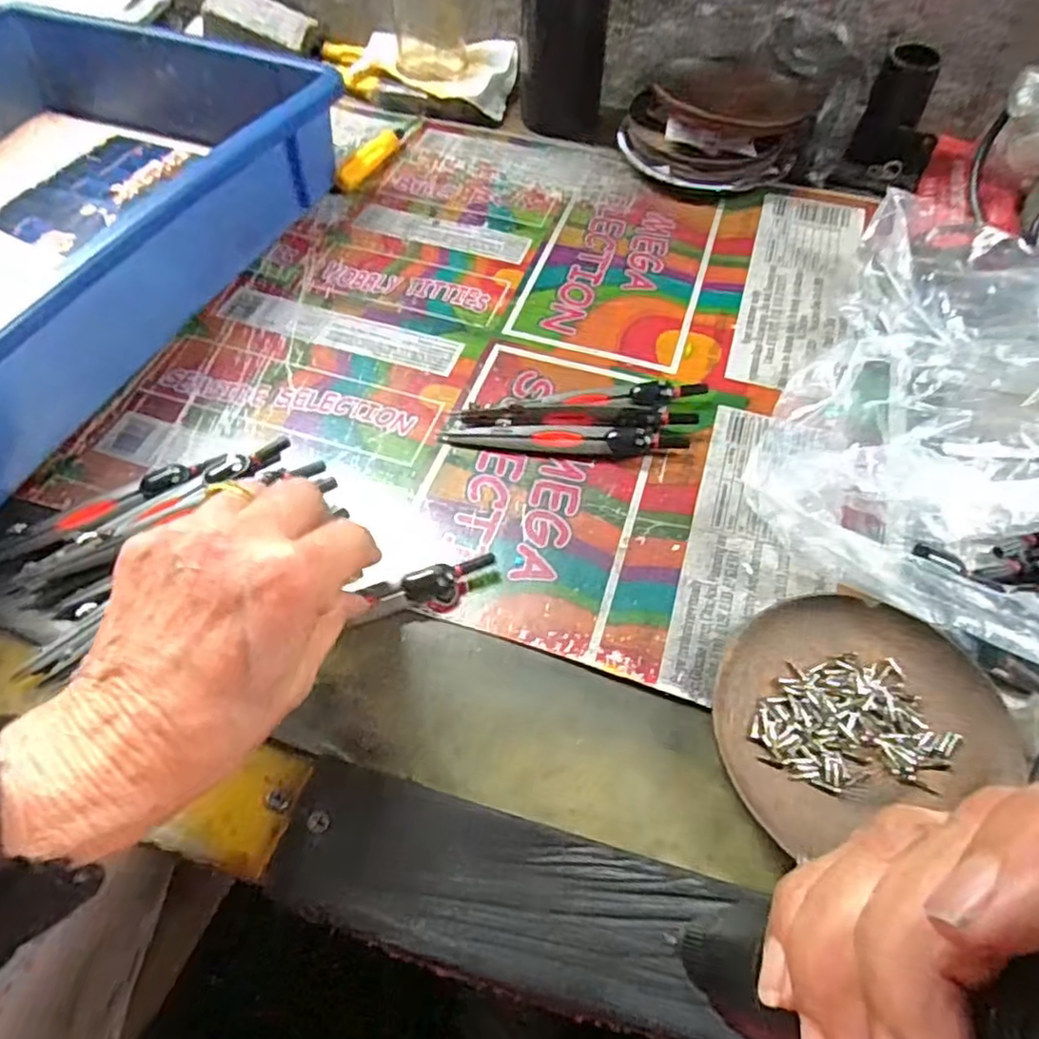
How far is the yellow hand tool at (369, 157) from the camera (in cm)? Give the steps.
Opposite edges: (336, 187), (398, 132)
Physical size across the line of sight ≈ 6.4 cm
Size in pixels = √((398 − 336)² + (187 − 132)²) = 83 px
Focal length ≈ 670 px
Distance = focal length × physical size / size in pixels = 670 × 6.4 / 83 = 51.7 cm
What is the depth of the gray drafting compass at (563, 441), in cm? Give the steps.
Opposite edges: (442, 442), (689, 442)
Physical size across the line of sight ≈ 13.1 cm
Size in pixels = 689 − 442 = 247 px
Distance = focal length × physical size / size in pixels = 670 × 13.1 / 247 = 35.5 cm
